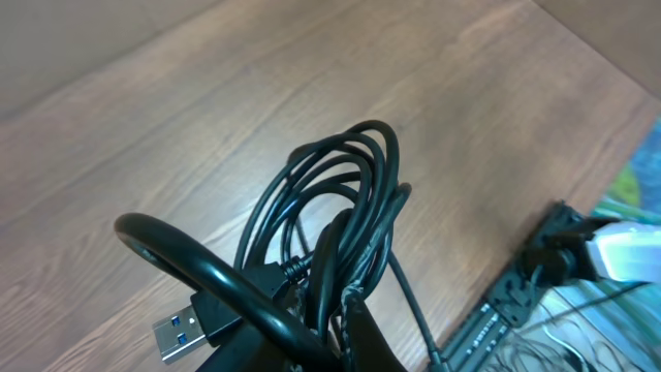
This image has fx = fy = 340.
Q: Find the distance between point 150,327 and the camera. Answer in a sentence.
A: Point 150,327 sits 18.7 inches from the camera.
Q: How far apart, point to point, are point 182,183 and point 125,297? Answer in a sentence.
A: In the real scene, point 182,183 and point 125,297 are separated by 7.3 inches, point to point.
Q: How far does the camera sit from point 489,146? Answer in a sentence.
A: In camera coordinates, point 489,146 has a depth of 25.5 inches.
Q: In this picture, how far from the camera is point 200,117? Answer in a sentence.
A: The camera is separated from point 200,117 by 23.3 inches.
